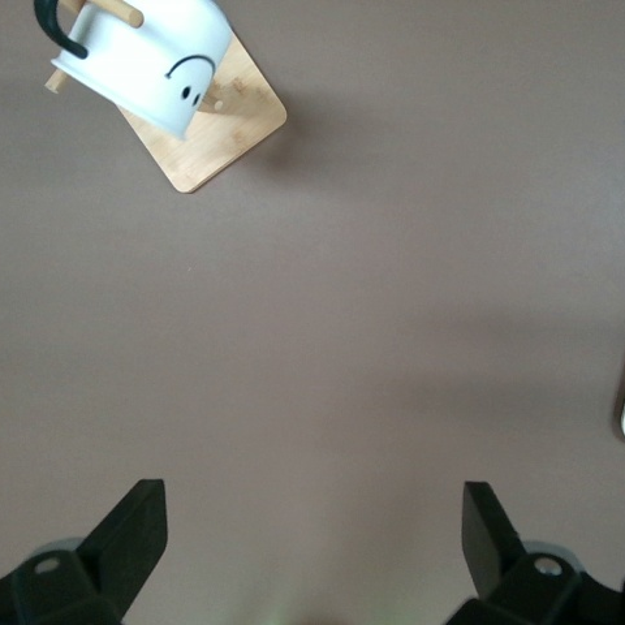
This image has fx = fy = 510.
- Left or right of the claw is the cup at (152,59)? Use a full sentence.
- To grasp the cup at (152,59), the jaws have to slide left.
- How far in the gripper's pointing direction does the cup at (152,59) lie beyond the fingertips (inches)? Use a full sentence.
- Measured along the approach axis, the fingertips are short of the cup at (152,59) by 6.7 inches.
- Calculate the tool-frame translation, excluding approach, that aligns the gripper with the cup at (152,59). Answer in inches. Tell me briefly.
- Shift 4.4 inches to the left and 8.3 inches up.
